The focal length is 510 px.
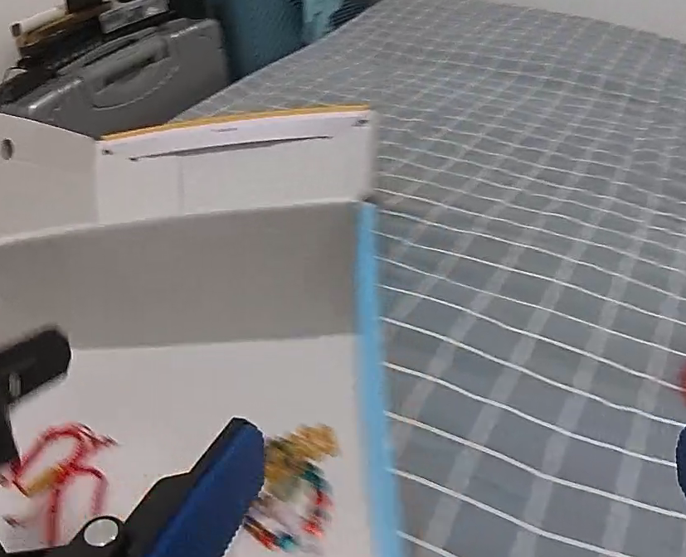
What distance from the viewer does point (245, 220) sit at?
331 millimetres

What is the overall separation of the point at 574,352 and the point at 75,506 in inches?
15.34

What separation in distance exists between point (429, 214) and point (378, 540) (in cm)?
40.1

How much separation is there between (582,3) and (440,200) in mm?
764

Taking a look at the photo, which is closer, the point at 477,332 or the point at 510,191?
the point at 477,332

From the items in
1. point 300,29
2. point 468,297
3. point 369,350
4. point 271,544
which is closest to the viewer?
point 369,350

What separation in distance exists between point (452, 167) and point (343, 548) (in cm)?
46.5

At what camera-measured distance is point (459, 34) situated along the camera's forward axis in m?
0.953

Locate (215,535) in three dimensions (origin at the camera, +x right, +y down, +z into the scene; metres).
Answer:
(-0.028, 0.050, 0.091)

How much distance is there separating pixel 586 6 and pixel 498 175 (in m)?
0.681

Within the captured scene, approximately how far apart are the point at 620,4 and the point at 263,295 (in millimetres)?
1010

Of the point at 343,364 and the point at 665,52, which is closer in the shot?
the point at 343,364

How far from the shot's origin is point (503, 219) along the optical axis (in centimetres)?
50.4

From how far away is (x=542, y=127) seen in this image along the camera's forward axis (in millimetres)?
673

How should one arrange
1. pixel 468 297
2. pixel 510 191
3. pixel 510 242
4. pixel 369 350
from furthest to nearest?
pixel 510 191 > pixel 510 242 > pixel 468 297 > pixel 369 350

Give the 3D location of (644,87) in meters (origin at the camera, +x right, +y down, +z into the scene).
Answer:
(0.500, -0.340, 0.725)

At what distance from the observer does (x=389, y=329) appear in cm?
39.5

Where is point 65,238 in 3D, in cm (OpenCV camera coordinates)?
(-21.0, -2.9, 34.2)

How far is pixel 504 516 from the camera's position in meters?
0.263

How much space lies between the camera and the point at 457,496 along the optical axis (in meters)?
0.280

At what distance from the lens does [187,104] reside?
3.050ft

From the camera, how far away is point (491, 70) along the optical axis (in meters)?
0.845
